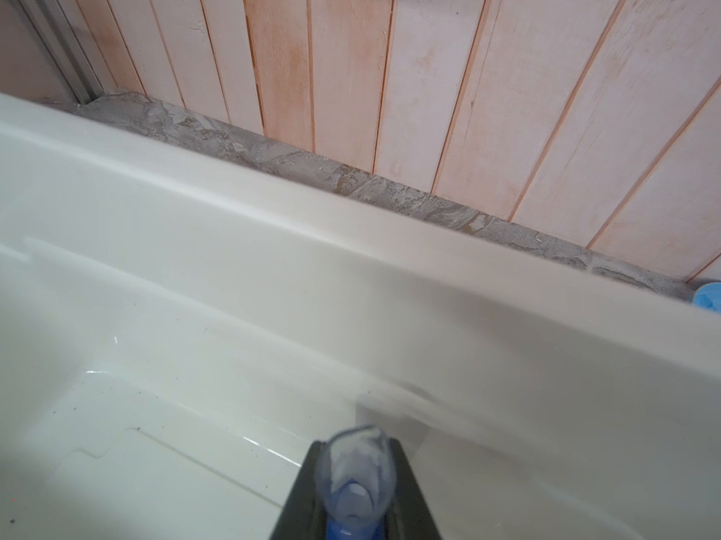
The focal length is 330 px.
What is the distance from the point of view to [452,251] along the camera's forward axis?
0.063 metres

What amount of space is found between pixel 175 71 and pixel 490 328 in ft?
1.496

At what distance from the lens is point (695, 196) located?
24.2 cm

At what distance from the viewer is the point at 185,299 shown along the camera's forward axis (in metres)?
0.111

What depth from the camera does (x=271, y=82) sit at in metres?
0.333

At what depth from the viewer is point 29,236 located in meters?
0.126

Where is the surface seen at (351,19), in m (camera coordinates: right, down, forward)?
(-0.007, -0.188, 0.263)

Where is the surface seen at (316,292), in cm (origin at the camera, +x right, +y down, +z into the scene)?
(-1.1, 0.5, 7.8)

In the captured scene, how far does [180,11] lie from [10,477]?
0.379m

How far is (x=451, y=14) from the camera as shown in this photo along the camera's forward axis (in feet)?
0.768

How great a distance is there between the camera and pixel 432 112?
28.3 centimetres

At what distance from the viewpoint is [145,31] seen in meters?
0.359

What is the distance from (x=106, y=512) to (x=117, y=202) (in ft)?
0.584

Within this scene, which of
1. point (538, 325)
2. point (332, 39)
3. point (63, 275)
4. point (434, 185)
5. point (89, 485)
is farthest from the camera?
point (434, 185)

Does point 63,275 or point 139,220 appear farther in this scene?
point 63,275

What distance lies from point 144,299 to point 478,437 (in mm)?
125

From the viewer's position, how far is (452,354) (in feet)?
0.241

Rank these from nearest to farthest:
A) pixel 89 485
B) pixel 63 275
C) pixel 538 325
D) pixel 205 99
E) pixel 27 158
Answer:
1. pixel 538 325
2. pixel 27 158
3. pixel 63 275
4. pixel 89 485
5. pixel 205 99

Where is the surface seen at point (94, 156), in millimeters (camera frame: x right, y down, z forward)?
(-63, -25, 77)

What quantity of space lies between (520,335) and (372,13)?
0.907 ft

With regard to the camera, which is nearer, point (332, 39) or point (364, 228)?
point (364, 228)

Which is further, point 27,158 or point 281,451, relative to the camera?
point 281,451

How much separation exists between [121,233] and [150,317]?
51 mm
